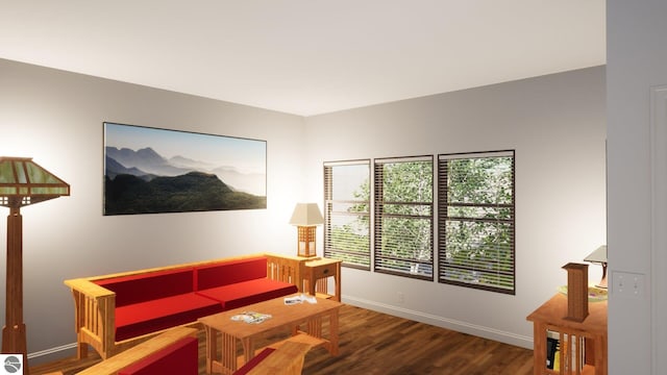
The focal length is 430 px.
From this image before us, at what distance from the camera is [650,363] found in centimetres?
201

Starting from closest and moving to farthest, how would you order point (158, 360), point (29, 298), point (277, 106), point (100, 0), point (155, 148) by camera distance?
1. point (158, 360)
2. point (100, 0)
3. point (29, 298)
4. point (155, 148)
5. point (277, 106)

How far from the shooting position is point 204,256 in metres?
5.03

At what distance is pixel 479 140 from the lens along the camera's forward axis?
15.0ft

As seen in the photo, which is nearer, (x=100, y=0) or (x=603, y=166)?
(x=100, y=0)

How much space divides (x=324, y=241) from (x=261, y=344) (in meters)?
1.99

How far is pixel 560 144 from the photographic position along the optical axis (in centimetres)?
405

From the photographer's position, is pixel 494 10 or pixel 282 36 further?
pixel 282 36

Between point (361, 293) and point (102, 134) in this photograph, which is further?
point (361, 293)

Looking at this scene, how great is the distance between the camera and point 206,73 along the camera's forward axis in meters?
4.08

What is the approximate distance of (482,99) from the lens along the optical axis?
4547 millimetres

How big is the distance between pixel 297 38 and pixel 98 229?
272 centimetres

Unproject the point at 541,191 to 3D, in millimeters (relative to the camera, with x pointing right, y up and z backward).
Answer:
(2023, -35, -4164)

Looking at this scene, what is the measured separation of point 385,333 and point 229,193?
2464 millimetres

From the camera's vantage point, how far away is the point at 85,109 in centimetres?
407

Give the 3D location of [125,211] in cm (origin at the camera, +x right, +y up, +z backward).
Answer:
(-212, -25, -436)

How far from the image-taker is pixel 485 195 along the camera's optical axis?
14.9ft

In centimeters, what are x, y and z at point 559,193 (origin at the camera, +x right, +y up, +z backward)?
(214, -5, -406)

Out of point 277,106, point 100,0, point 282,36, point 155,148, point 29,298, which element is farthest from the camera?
point 277,106

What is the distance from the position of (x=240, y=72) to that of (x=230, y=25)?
44.8 inches

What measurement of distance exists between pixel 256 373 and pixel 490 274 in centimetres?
347

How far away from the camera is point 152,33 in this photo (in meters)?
3.07

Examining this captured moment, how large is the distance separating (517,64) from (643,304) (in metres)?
2.40
